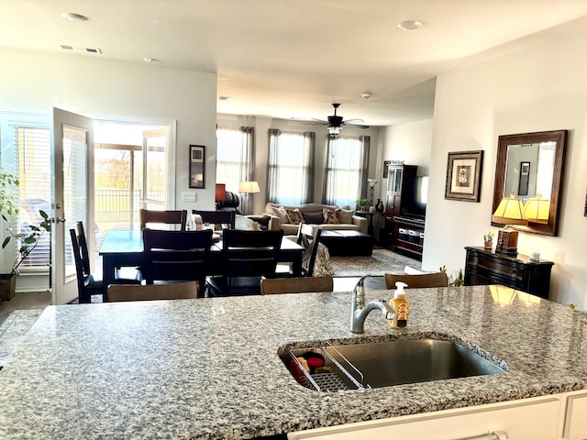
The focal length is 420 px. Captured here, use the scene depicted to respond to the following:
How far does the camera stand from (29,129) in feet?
15.3

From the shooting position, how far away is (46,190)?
4.75 metres

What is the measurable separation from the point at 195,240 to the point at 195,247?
0.20ft

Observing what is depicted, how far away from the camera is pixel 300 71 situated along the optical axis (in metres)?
5.05

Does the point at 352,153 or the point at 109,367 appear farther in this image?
the point at 352,153

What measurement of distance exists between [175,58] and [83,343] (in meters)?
3.97

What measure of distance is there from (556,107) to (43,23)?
14.7 feet

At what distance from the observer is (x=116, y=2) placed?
317 centimetres

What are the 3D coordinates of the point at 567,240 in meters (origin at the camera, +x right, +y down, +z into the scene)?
(2.27, 0.17, 3.49)

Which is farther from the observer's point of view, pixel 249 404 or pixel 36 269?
pixel 36 269

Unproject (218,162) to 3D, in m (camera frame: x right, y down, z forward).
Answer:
(-1.62, -1.24, 9.14)

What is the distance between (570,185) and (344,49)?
2.35 metres

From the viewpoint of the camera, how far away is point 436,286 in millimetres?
2428

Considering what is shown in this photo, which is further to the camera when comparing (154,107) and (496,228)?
(154,107)

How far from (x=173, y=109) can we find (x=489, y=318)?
4.45 meters

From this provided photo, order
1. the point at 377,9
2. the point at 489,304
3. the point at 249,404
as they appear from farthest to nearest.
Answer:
1. the point at 377,9
2. the point at 489,304
3. the point at 249,404

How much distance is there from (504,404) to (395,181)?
7940mm

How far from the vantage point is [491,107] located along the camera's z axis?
429 cm

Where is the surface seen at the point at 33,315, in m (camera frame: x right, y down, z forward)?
(-2.45, 0.90, 3.98)

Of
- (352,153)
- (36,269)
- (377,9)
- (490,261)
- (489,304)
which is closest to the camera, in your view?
(489,304)

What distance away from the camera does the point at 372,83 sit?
5594 millimetres

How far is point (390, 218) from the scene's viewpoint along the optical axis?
8930mm

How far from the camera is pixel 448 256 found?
4.91 m
